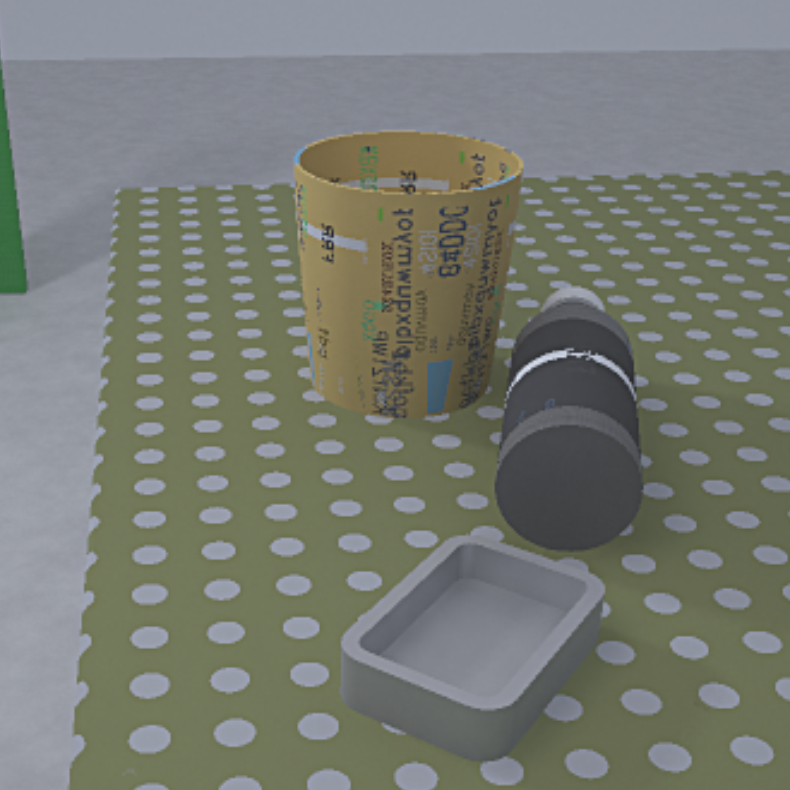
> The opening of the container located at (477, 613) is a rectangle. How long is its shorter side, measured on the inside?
about 1.8 in
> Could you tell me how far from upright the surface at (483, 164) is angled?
about 2°
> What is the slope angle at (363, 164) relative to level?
about 87°
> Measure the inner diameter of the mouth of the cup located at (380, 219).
about 3.7 in
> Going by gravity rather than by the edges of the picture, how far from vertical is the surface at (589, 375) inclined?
about 79°
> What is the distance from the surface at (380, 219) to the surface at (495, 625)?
about 7.1 in
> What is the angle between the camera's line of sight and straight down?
about 64°
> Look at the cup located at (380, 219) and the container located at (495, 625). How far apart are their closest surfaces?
about 4.9 in
